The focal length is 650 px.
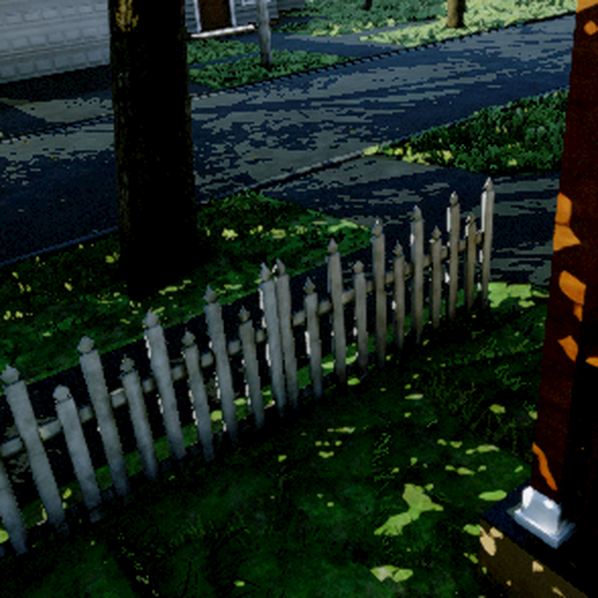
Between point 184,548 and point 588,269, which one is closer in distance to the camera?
point 588,269

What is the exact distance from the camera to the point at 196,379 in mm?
3752

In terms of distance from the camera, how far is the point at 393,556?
320 centimetres

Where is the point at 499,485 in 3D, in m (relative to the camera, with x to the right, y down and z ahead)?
(1.07, 0.99, 3.61)

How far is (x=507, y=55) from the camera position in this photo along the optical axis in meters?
16.6

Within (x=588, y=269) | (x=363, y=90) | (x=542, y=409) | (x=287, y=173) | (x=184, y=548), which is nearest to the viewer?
(x=588, y=269)

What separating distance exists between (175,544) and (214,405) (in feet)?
4.04

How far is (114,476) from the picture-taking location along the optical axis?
3.64 meters

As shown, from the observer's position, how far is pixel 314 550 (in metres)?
3.33

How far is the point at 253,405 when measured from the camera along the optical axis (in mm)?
4101

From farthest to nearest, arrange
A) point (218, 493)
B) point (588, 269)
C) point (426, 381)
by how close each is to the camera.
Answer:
point (426, 381) > point (218, 493) > point (588, 269)

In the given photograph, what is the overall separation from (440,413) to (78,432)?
2.21 meters

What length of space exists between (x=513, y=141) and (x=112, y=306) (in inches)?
240

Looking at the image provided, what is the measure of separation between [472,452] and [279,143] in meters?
8.11

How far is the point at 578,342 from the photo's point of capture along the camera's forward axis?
233 cm

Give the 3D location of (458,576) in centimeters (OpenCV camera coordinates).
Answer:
(73, 128, 312)

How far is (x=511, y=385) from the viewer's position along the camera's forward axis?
4.41 metres

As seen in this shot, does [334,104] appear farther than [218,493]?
Yes

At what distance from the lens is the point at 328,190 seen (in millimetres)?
8528

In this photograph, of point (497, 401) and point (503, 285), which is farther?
point (503, 285)

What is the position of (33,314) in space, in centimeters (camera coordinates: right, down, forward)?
(-252, 13, 605)

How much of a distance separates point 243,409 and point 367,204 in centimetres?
404

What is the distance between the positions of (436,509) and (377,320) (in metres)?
1.43
